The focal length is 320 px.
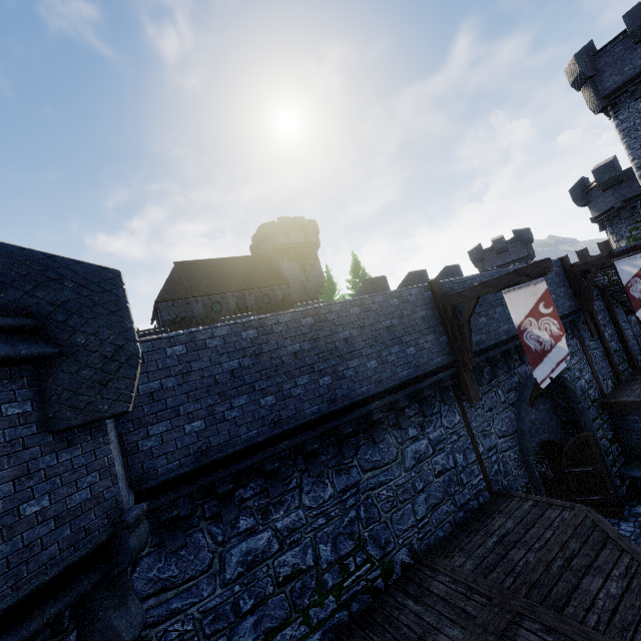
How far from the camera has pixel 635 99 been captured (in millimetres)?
19500

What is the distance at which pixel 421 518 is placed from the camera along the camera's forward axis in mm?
8602

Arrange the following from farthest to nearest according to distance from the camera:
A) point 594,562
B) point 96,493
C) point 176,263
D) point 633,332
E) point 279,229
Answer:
point 279,229, point 176,263, point 633,332, point 594,562, point 96,493

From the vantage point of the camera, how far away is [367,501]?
26.1 feet

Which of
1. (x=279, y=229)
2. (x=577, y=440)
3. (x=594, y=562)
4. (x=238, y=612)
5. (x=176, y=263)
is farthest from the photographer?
(x=279, y=229)

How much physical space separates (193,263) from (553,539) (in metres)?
38.8

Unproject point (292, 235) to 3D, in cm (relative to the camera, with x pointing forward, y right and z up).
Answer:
(4225, -363, 1116)

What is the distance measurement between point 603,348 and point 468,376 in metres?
12.0

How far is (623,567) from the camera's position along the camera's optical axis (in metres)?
6.38

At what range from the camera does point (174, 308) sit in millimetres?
33375

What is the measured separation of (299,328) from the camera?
769cm

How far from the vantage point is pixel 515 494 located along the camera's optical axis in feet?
32.1

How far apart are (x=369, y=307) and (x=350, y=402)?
8.74ft

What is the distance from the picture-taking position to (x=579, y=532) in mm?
7605

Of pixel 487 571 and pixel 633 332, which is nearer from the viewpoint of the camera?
pixel 487 571

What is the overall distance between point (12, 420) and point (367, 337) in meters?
6.96

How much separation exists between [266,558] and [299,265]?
124 feet

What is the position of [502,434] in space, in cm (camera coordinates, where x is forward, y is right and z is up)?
(1112, 631, -394)

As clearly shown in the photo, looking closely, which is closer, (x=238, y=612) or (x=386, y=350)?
(x=238, y=612)

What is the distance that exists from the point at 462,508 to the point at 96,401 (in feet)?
32.6

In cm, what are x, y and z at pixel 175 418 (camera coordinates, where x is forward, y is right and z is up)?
(595, -268, -181)

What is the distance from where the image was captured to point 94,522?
3.57 m
